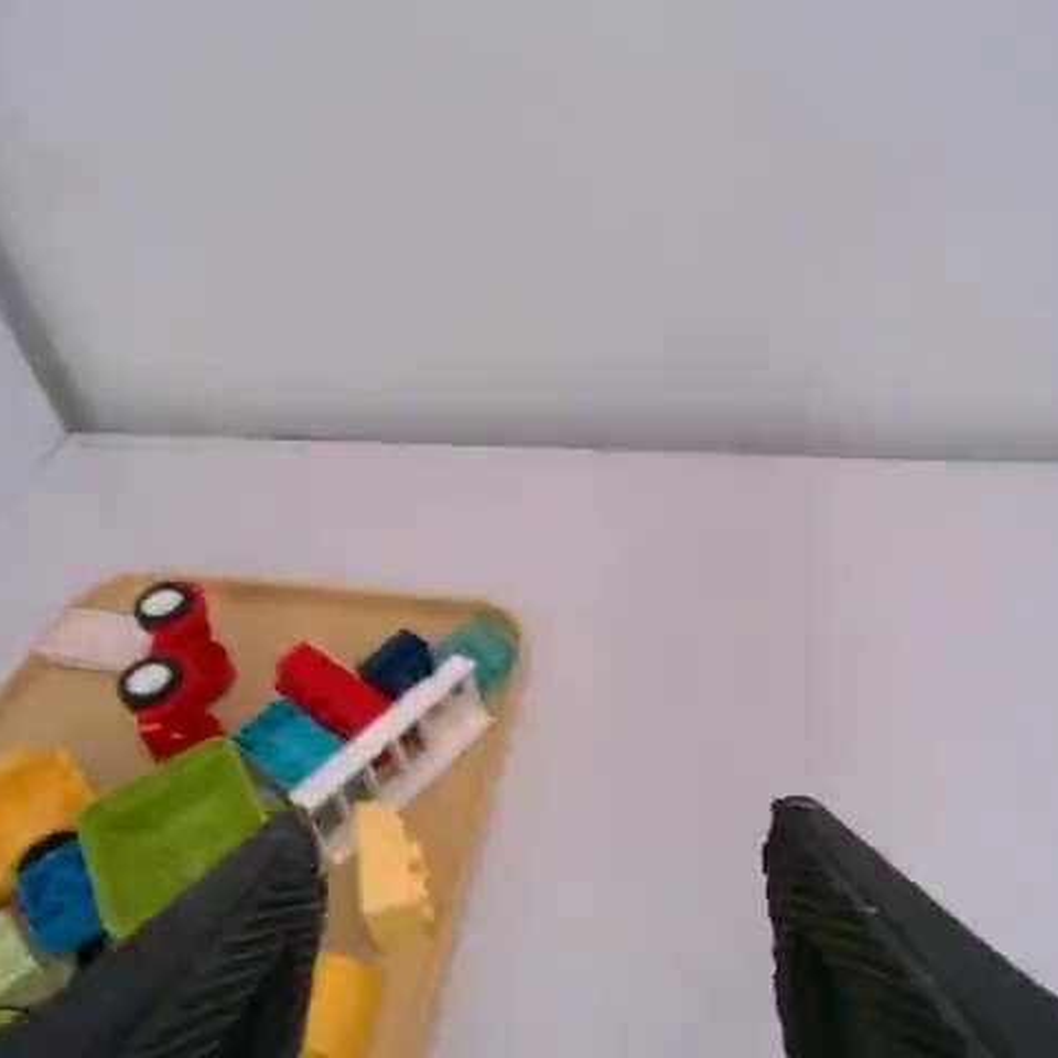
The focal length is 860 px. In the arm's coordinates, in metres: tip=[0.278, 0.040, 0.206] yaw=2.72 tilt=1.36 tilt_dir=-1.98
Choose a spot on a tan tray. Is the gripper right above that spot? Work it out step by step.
Tan tray: at (49, 715)
Going straight down, the gripper lands: below the picture
Error right in the picture ≈ -0.276 m
Error up in the picture ≈ 0.236 m
Picture right, in the arm's axes = (cos(yaw), sin(yaw)) = (cos(2.72), sin(2.72)) = (-0.912, 0.409)
Picture up, in the arm's axes = (-sin(yaw), cos(yaw)) = (-0.409, -0.912)
Move = error right × picture right + error up × picture up = -0.276 × (-0.912, 0.409) + 0.236 × (-0.409, -0.912) = (0.155, -0.328) m
Goal = tip + move = (0.278, 0.040) + (0.155, -0.328) = (0.433, -0.288) m
Length of the move = √(0.155² + (-0.328)²) = 0.363 m
Lined up (within 0.02 m)? 0.363 ≥ 0.02, so no
